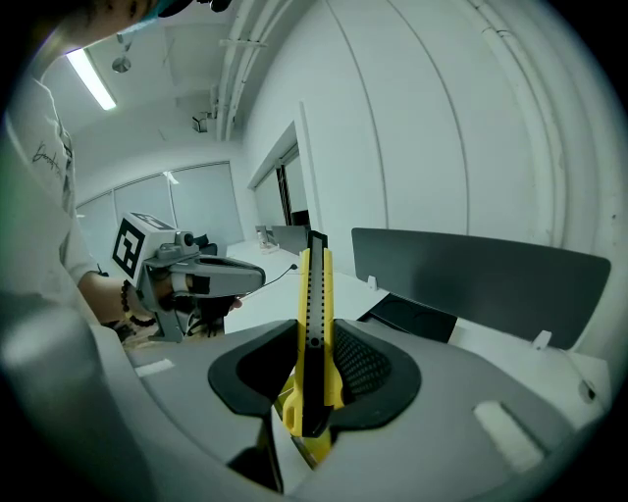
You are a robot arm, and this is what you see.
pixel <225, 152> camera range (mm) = 2355
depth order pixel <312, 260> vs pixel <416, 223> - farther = pixel <416, 223>
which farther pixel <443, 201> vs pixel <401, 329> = pixel <443, 201>
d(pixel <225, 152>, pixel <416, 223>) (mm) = 3366
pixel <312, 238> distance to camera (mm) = 148
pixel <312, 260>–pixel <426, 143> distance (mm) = 560
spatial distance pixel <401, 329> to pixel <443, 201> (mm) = 414
